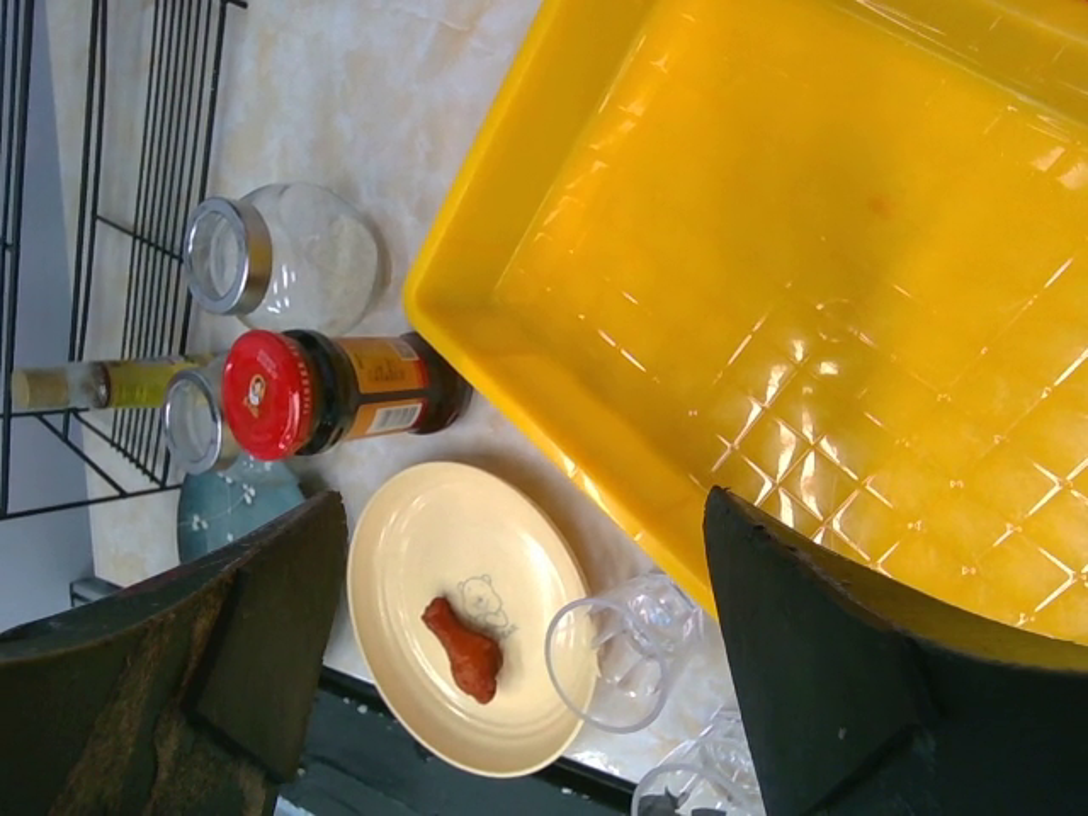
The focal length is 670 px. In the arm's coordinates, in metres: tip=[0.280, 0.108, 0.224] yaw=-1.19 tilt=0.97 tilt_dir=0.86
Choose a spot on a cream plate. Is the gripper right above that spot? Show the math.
Cream plate: at (447, 531)
Where the gripper would land: (772, 438)
Error right in the image ≈ -0.205 m
Error up in the image ≈ -0.074 m
Image right, in the arm's axes = (cos(yaw), sin(yaw)) = (cos(-1.19), sin(-1.19)) = (0.372, -0.928)
Image up, in the arm's axes = (-sin(yaw), cos(yaw)) = (0.928, 0.372)
Move = error right × image right + error up × image up = -0.205 × (0.372, -0.928) + (-0.074) × (0.928, 0.372) = (-0.145, 0.163) m
Goal = tip + move = (0.280, 0.108) + (-0.145, 0.163) = (0.135, 0.271) m
Length of the move = √((-0.145)² + 0.163²) = 0.218 m
Lined up (within 0.02 m)? 0.218 ≥ 0.02, so no
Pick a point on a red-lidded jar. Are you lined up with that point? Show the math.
Red-lidded jar: at (303, 391)
Where the gripper would land: (772, 438)
Error right in the image ≈ -0.185 m
Error up in the image ≈ 0.020 m
Image right, in the arm's axes = (cos(yaw), sin(yaw)) = (cos(-1.19), sin(-1.19)) = (0.372, -0.928)
Image up, in the arm's axes = (-sin(yaw), cos(yaw)) = (0.928, 0.372)
Move = error right × image right + error up × image up = -0.185 × (0.372, -0.928) + 0.020 × (0.928, 0.372) = (-0.050, 0.179) m
Goal = tip + move = (0.280, 0.108) + (-0.050, 0.179) = (0.230, 0.287) m
Length of the move = √((-0.050)² + 0.179²) = 0.186 m
Lined up (within 0.02 m)? 0.186 ≥ 0.02, so no
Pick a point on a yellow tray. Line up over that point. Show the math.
Yellow tray: at (753, 247)
Where the gripper would land: (772, 438)
Error right in the image ≈ -0.009 m
Error up in the image ≈ 0.092 m
Image right, in the arm's axes = (cos(yaw), sin(yaw)) = (cos(-1.19), sin(-1.19)) = (0.372, -0.928)
Image up, in the arm's axes = (-sin(yaw), cos(yaw)) = (0.928, 0.372)
Move = error right × image right + error up × image up = -0.009 × (0.372, -0.928) + 0.092 × (0.928, 0.372) = (0.082, 0.043) m
Goal = tip + move = (0.280, 0.108) + (0.082, 0.043) = (0.362, 0.151) m
Length of the move = √(0.082² + 0.043²) = 0.093 m
Lined up before moving (within 0.02 m)? 0.093 ≥ 0.02, so no
